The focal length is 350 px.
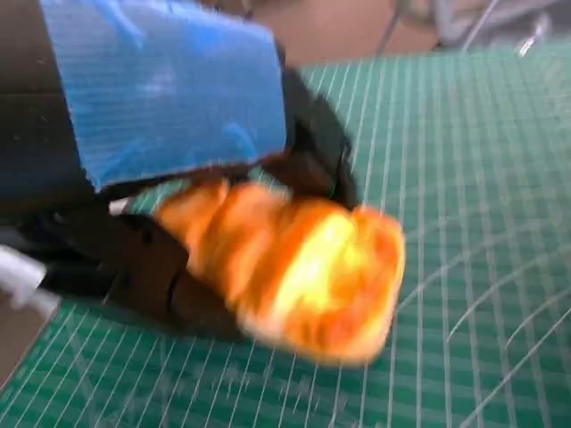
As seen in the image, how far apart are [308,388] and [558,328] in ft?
0.313

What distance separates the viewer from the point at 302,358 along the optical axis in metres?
0.143

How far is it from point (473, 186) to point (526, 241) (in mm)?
38

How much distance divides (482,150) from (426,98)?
2.46 inches

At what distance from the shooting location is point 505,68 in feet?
0.784

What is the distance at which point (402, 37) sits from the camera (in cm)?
144.5

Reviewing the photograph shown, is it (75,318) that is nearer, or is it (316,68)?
(75,318)

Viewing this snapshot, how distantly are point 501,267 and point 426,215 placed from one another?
41 mm

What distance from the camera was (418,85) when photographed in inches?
9.82

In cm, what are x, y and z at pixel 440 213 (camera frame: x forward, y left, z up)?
(17.3, -7.7, 0.1)

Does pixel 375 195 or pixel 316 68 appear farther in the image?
pixel 316 68

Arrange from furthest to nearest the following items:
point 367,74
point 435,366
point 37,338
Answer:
1. point 367,74
2. point 37,338
3. point 435,366

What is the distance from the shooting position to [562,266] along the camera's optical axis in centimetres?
14.1

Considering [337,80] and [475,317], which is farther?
[337,80]

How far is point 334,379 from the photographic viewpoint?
13.5 centimetres

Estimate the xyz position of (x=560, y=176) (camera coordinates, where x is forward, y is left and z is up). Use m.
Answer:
(0.170, -0.136, 0.019)

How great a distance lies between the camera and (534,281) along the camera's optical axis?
140mm

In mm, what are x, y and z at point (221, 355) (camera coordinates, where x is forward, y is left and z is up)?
(152, 27, -61)

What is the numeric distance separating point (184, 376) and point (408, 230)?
0.403ft

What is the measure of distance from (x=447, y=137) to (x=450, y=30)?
2.848ft

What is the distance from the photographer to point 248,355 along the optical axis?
149mm

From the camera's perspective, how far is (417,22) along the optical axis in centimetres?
97.2

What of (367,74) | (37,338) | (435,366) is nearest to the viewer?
(435,366)
